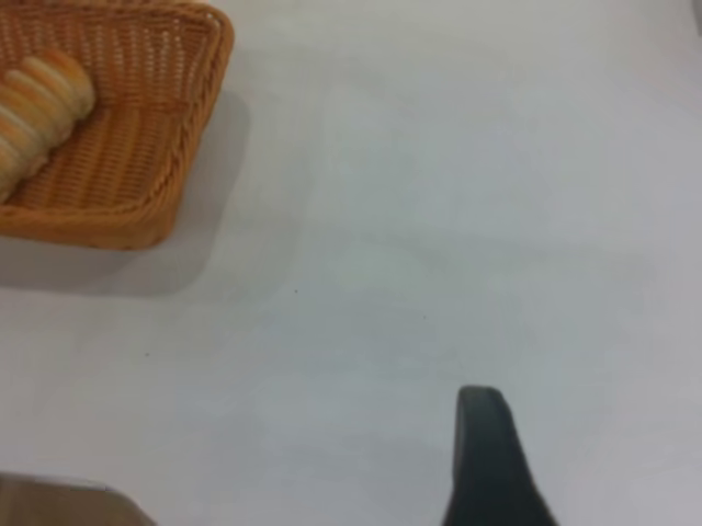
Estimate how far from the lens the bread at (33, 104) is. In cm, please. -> approx. 48.4 centimetres
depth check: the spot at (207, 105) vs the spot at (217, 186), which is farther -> the spot at (217, 186)
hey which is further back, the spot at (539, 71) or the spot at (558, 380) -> the spot at (539, 71)
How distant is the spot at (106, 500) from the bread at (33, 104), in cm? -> approx. 28.1 centimetres
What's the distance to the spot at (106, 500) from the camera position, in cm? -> approx. 40.2 centimetres
